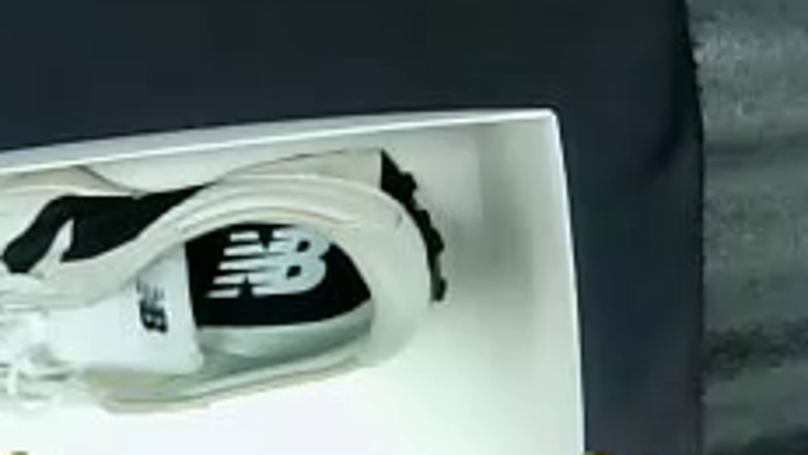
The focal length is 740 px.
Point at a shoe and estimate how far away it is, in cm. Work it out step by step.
Location: (71, 285)
Edge pixels: (144, 194), (159, 407)
Apparent size = sqrt((159 - 144)^2 + (407 - 194)^2) = 214 px
True size ≈ 8.8 cm
Distance from the camera = focal length * true size / apparent size = 740 * 8.8 / 214 = 30.4 cm
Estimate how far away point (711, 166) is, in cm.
34.1
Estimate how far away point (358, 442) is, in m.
0.37
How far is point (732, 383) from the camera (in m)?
0.35
